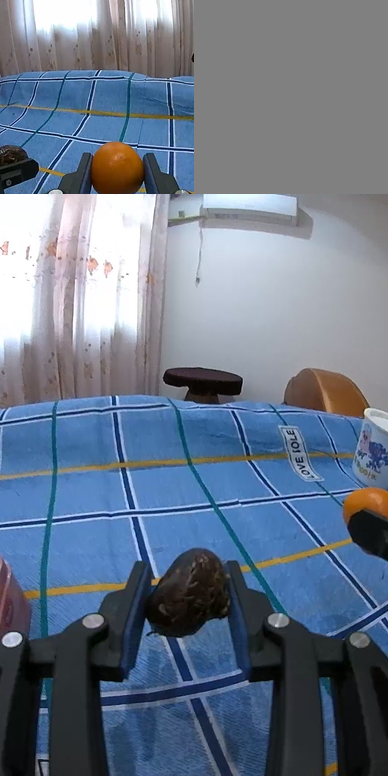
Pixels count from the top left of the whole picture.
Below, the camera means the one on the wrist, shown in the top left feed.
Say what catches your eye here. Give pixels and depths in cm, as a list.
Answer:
- orange (117, 170): 9.7 cm

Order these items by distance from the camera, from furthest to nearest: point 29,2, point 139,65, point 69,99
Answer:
point 139,65
point 29,2
point 69,99

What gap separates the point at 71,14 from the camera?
123.8 centimetres

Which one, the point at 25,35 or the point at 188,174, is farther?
the point at 25,35

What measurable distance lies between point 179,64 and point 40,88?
2.05 m

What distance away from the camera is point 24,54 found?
1092 millimetres

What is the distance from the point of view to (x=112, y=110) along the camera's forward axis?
350 millimetres

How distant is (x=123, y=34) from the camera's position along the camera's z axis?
1491 mm

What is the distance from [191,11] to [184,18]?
17.9 centimetres

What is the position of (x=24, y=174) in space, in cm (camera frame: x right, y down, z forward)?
(-6.5, 6.6, 14.6)

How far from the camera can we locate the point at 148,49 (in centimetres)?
177.0

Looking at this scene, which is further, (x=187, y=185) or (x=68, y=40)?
(x=68, y=40)

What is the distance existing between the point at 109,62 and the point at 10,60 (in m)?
0.74

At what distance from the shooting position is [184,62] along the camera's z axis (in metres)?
2.15

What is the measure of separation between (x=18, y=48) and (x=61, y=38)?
0.33 metres

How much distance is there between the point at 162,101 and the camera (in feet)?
1.05

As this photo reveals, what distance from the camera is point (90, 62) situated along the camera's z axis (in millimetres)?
1410

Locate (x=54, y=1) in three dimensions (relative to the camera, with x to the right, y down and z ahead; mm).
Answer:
(-299, -638, 1133)
